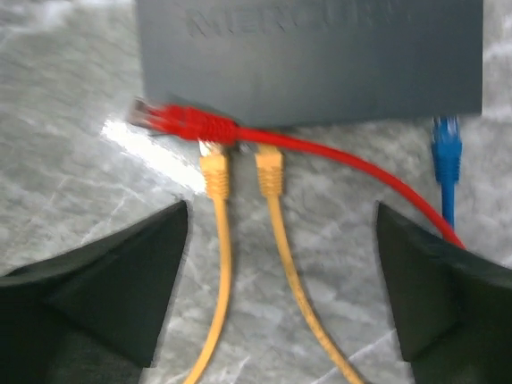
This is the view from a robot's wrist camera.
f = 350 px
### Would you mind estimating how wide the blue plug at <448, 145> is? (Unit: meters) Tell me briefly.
The span of the blue plug at <448, 145> from edge to edge is 0.012 metres.

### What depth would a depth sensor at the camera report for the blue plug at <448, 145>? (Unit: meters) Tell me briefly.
The estimated depth of the blue plug at <448, 145> from the camera is 0.175 metres.

